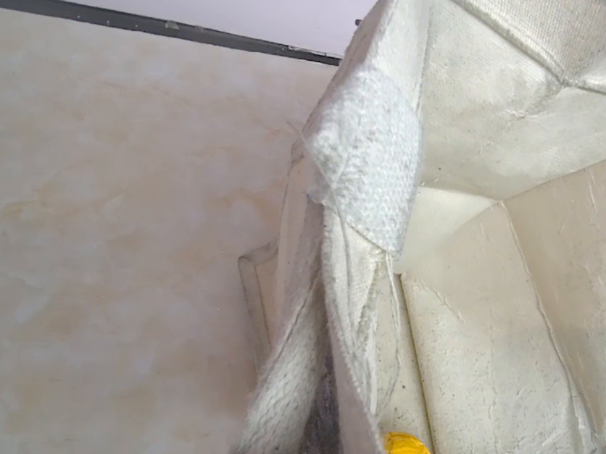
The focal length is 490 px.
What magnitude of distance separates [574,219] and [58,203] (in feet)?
1.245

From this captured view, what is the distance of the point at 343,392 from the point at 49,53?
0.510 m

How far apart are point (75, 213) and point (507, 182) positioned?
1.079 feet

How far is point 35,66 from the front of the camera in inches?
19.82

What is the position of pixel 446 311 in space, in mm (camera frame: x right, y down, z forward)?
(106, 58, 340)

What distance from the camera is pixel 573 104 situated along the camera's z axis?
0.192 meters

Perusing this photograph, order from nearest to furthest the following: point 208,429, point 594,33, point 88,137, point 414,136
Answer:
point 414,136
point 594,33
point 208,429
point 88,137

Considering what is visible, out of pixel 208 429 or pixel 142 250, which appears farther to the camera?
pixel 142 250

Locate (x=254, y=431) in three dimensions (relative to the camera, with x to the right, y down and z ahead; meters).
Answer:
(-0.009, 0.039, 0.098)

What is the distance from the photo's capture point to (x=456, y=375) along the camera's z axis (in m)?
0.323

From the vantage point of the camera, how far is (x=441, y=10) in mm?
163

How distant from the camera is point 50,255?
0.402 meters

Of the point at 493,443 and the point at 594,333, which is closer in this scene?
the point at 594,333

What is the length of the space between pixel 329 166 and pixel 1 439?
0.316 m

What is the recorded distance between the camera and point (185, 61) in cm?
53.6

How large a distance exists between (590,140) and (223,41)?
0.437 m

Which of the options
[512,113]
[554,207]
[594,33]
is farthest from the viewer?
[554,207]

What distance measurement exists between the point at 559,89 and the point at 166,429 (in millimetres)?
306

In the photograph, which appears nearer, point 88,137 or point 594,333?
point 594,333

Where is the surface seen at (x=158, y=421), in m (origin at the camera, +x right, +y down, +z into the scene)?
(-0.095, 0.124, 0.342)

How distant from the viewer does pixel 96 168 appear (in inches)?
17.79

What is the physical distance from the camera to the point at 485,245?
31.7 cm

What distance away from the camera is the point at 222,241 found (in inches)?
16.85
